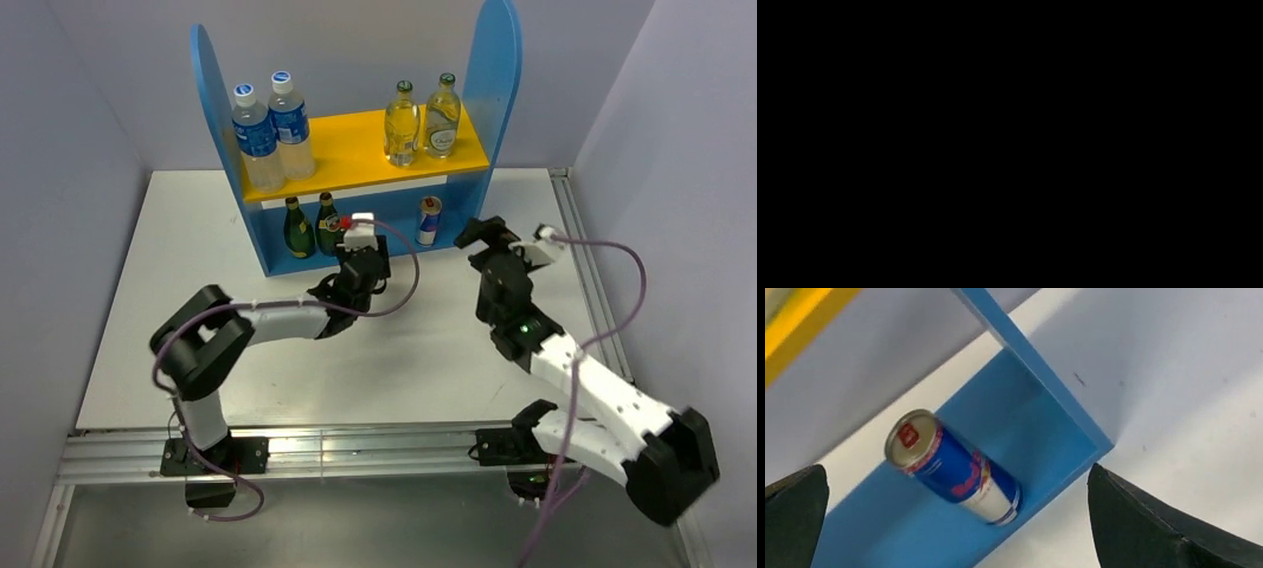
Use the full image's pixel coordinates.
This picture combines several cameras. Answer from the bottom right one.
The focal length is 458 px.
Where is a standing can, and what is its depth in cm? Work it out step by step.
Position in the image: (953, 468)
Edges: (937, 494), (973, 447)
Size in pixels = √((973 − 937)² + (494 − 447)²) = 59 px
True size ≈ 4.7 cm
Distance from the camera = focal length × true size ÷ size in pixels = 458 × 4.7 ÷ 59 = 36.5 cm
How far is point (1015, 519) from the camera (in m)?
0.421
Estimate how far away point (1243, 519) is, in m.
0.322
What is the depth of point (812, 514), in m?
0.136
